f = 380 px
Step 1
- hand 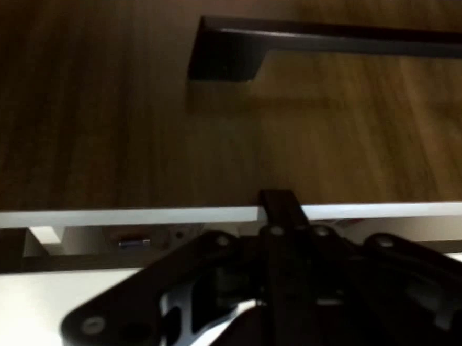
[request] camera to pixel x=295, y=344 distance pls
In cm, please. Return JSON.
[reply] {"estimate_cm": 7.2}
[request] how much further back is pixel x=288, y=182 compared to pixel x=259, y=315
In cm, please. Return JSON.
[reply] {"estimate_cm": 9.3}
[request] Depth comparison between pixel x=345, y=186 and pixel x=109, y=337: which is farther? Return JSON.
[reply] {"estimate": "pixel x=345, y=186"}
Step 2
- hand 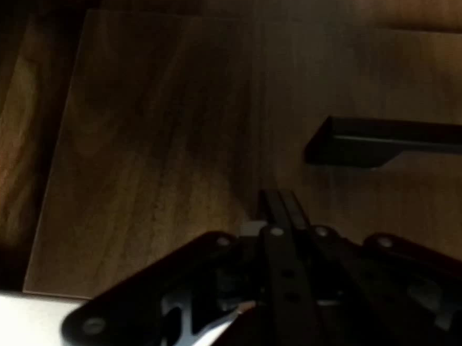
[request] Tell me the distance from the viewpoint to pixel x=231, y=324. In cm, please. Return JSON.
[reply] {"estimate_cm": 8.9}
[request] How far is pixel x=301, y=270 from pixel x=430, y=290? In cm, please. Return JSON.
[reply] {"estimate_cm": 3.9}
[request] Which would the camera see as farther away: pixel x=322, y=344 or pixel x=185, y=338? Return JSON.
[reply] {"estimate": "pixel x=185, y=338"}
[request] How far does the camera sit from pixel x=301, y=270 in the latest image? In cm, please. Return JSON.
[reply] {"estimate_cm": 10.0}
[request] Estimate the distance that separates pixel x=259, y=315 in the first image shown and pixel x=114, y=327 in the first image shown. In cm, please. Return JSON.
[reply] {"estimate_cm": 3.3}
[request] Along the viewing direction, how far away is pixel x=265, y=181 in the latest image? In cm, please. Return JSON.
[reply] {"estimate_cm": 19.4}
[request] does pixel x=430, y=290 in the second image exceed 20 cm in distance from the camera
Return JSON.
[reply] {"estimate": false}
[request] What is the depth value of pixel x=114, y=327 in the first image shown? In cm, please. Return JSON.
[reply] {"estimate_cm": 8.3}
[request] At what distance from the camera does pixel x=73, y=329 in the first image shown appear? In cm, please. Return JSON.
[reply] {"estimate_cm": 8.0}
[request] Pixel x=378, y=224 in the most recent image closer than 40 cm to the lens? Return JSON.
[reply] {"estimate": true}
